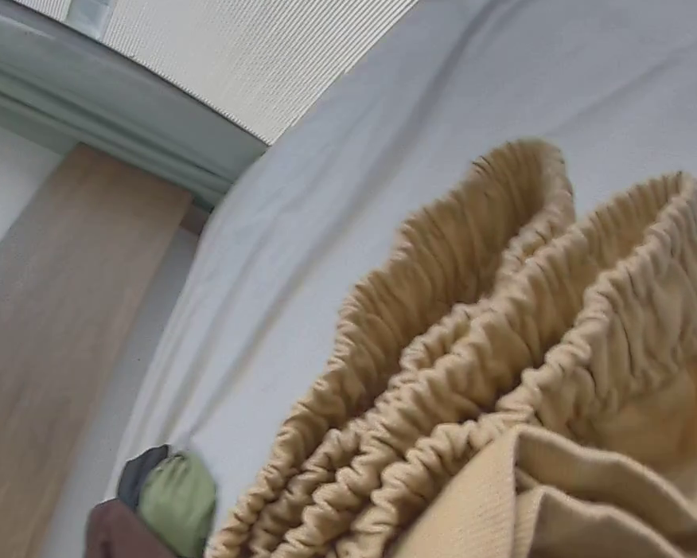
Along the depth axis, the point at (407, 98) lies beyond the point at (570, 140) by 25.1 cm.
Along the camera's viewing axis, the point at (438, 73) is 45.5 cm out.
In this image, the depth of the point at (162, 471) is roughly 36.9 cm.
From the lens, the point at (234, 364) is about 46.8 cm away.
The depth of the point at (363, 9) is 88.9 cm.
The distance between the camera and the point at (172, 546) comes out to 29.8 cm.
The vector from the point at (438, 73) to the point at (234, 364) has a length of 40.4 cm.
